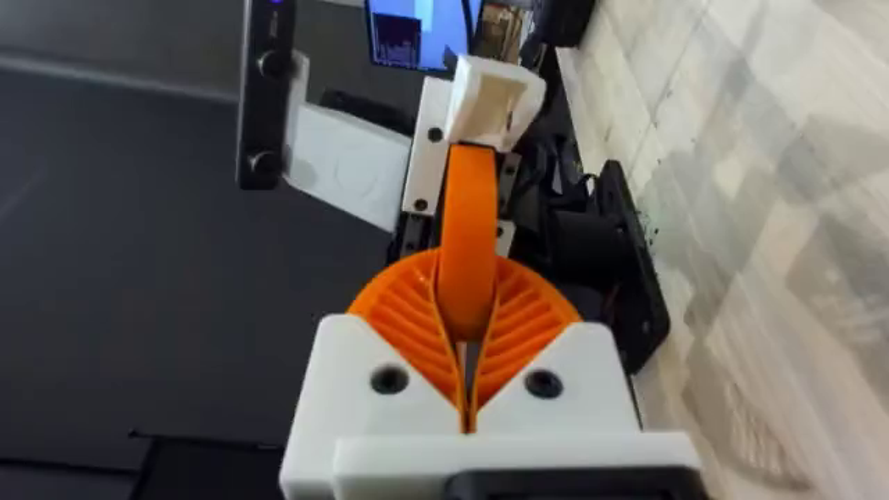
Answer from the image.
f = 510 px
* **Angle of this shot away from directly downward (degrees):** 86
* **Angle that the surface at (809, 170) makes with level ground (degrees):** 0
